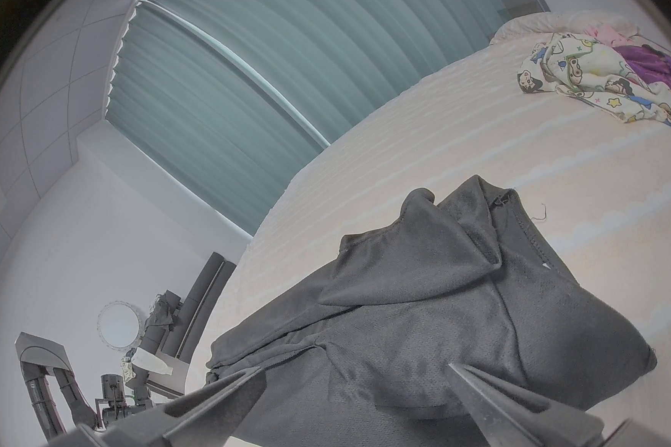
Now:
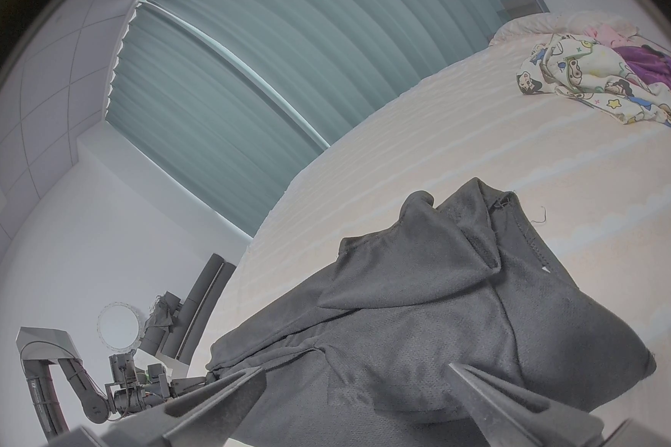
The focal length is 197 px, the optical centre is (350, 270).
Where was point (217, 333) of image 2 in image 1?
[217, 331]
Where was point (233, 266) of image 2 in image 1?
[233, 265]
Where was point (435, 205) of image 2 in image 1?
[436, 203]
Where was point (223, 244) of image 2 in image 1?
[224, 242]
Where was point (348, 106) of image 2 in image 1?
[349, 105]
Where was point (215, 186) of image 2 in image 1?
[215, 185]
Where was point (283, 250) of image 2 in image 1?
[284, 249]
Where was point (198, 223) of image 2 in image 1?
[198, 222]
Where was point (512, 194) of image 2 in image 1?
[513, 191]
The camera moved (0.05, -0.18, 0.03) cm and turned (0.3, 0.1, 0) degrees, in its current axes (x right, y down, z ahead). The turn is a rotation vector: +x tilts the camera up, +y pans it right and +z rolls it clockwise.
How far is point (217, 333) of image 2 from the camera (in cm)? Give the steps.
Match in image 1: (217, 331)
Lens distortion: too large to triangulate
Depth by eye ≈ 53.6 cm
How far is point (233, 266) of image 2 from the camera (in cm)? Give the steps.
Match in image 1: (233, 265)
Lens distortion: too large to triangulate
Depth by eye ≈ 209.3 cm
